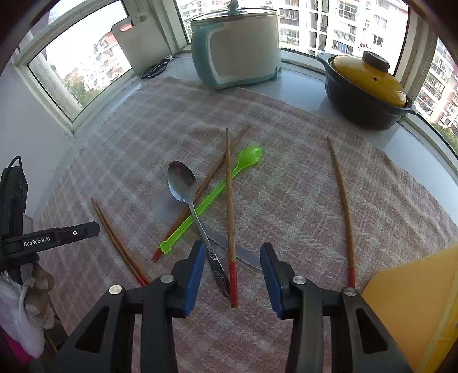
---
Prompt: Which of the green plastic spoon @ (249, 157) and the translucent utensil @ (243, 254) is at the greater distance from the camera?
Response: the green plastic spoon

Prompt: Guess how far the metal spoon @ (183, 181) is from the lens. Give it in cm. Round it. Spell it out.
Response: nineteen centimetres

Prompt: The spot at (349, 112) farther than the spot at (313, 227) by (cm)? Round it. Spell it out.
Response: four centimetres

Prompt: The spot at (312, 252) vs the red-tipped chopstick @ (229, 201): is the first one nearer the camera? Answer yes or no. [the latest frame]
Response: yes

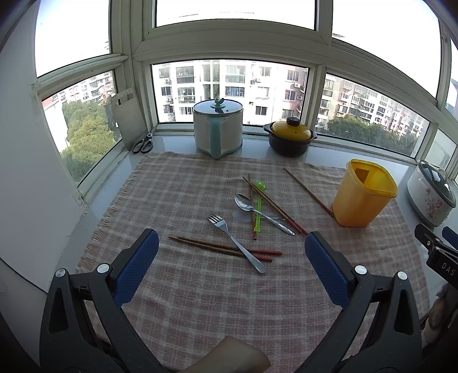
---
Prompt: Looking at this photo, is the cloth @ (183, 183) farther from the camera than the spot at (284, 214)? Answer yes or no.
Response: yes

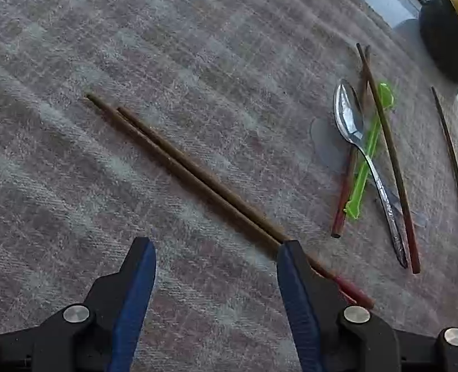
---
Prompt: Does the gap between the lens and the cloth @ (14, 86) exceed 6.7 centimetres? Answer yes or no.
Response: yes

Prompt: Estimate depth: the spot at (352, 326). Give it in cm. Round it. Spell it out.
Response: eight centimetres

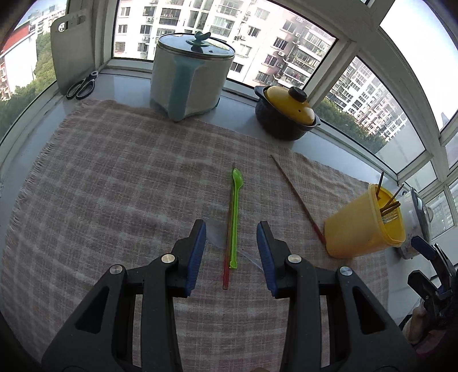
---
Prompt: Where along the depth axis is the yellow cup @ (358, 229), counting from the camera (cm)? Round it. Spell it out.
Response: twenty-three centimetres

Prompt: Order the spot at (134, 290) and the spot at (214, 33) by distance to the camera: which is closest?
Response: the spot at (134, 290)

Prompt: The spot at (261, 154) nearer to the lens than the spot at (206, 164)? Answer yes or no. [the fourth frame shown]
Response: no

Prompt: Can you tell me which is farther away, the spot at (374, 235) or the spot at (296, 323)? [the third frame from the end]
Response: the spot at (374, 235)

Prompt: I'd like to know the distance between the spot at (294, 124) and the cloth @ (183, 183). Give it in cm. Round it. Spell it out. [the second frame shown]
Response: forty-one centimetres

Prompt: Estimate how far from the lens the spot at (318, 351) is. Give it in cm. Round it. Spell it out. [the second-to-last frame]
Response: seven centimetres

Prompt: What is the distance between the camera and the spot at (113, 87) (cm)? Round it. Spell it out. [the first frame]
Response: forty centimetres

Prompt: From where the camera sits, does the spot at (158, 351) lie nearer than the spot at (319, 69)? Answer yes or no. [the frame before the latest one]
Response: yes

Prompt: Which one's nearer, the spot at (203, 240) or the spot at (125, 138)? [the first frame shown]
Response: the spot at (203, 240)

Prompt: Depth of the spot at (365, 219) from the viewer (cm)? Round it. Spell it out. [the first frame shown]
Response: sixteen centimetres

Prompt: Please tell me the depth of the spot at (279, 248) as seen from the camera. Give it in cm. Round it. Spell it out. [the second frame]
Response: thirty-four centimetres

